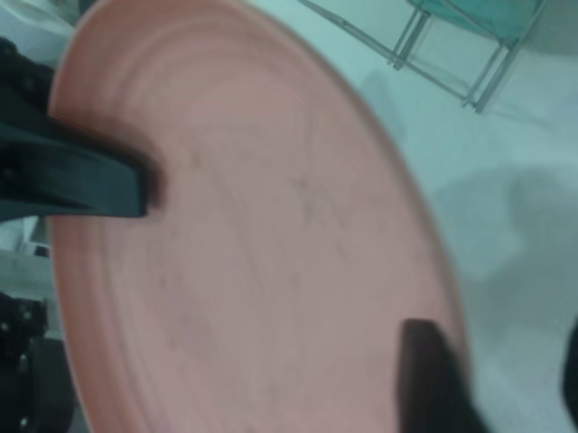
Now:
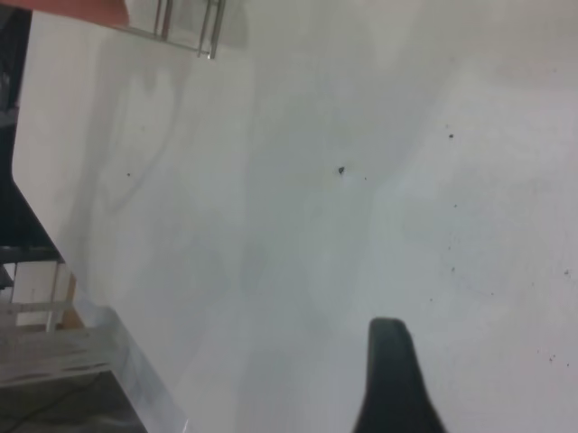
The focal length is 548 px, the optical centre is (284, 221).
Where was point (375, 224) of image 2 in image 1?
out of view
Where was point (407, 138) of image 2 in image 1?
out of view
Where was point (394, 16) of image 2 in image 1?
out of view
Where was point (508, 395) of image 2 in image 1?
out of view
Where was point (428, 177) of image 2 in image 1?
out of view
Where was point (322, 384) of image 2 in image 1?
out of view
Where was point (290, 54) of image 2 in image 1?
out of view
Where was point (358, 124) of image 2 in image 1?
out of view
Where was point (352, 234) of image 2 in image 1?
out of view
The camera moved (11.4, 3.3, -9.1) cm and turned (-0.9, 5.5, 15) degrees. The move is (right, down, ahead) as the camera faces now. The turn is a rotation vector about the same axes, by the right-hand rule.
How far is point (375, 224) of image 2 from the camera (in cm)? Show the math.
Match in image 1: out of view, so can't triangulate
Depth ≈ 28.9 cm
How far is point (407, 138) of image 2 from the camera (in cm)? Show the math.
Match in image 1: out of view, so can't triangulate
Depth ≈ 27.4 cm
